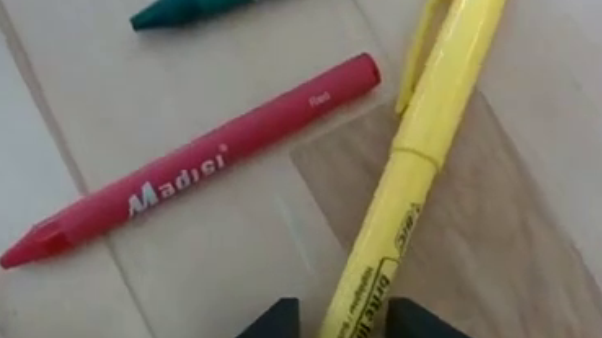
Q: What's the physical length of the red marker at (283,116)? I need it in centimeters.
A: 7.4 cm
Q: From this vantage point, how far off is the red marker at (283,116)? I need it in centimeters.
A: 9.5 cm
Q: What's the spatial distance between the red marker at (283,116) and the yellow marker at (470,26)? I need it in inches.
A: 1.5 in
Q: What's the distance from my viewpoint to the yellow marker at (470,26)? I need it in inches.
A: 3.8 in
